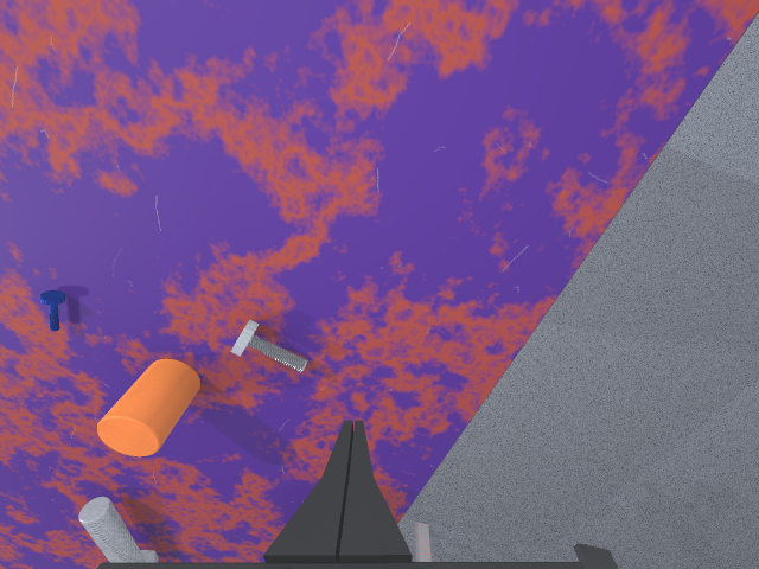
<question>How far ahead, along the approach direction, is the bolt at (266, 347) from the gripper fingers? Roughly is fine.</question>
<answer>about 5 centimetres</answer>
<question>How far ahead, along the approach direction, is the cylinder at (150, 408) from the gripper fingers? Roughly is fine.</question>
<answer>about 3 centimetres</answer>
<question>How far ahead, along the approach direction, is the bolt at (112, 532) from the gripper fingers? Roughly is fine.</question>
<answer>about 6 centimetres</answer>
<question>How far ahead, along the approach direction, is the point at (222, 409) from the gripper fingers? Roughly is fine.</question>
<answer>about 7 centimetres</answer>
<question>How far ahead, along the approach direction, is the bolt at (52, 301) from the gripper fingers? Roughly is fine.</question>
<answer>about 6 centimetres</answer>
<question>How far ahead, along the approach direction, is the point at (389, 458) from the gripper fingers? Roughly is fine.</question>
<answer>about 7 centimetres</answer>
